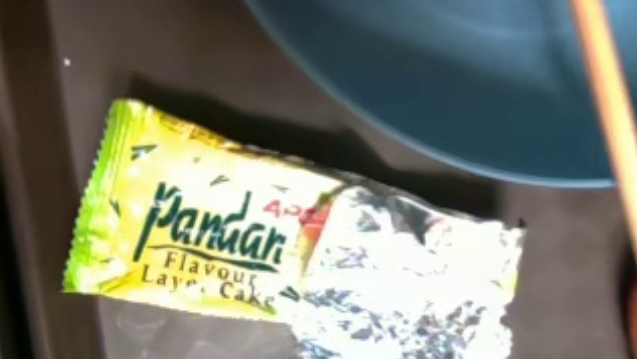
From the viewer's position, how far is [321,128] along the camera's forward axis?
0.200m

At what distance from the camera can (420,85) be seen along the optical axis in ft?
0.592

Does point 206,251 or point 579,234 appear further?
point 579,234

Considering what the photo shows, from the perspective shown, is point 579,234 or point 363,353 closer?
point 363,353

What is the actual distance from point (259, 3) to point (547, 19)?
100mm

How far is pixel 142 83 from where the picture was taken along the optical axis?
194mm

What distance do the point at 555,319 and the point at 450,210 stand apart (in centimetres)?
5.7

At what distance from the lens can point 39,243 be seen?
19.0 centimetres

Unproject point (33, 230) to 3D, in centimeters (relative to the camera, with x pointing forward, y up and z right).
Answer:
(19.1, -1.5, -8.1)

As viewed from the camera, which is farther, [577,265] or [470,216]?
[577,265]

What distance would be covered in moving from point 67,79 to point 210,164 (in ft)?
0.161

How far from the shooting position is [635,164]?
5.96 inches

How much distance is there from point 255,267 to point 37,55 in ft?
0.284

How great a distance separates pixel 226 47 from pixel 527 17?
92 millimetres

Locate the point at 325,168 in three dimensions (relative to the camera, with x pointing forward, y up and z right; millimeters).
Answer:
(191, 3, 2)

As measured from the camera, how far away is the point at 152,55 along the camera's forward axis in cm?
19.3

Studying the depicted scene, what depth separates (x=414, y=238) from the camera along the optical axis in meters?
0.187

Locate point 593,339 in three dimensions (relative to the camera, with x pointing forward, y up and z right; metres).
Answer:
(0.215, -0.054, 0.092)

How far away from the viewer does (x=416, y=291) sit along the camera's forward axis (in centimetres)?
18.7

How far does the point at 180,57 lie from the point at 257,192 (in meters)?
0.047

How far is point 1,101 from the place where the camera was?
187 mm
